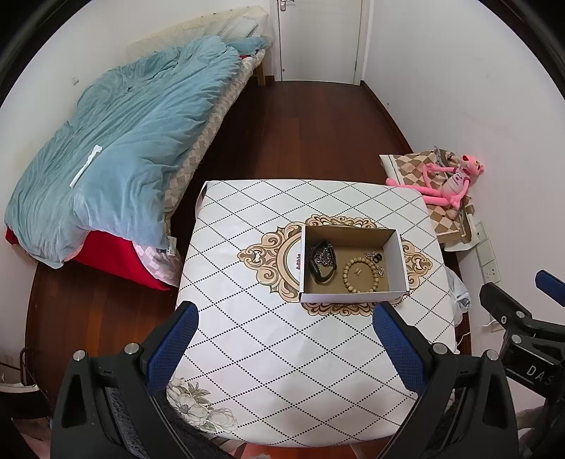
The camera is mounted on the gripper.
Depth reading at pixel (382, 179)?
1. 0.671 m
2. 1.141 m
2. 1.141 m

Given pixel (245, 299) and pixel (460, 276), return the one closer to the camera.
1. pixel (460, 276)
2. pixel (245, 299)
2. pixel (245, 299)

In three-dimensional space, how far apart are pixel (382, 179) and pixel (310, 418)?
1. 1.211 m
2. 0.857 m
1. 1.211 m

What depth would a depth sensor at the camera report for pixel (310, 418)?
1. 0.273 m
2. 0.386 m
1. 0.273 m

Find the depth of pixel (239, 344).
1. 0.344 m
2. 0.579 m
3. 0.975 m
1. 0.344 m

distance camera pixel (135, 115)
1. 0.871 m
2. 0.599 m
2. 0.599 m

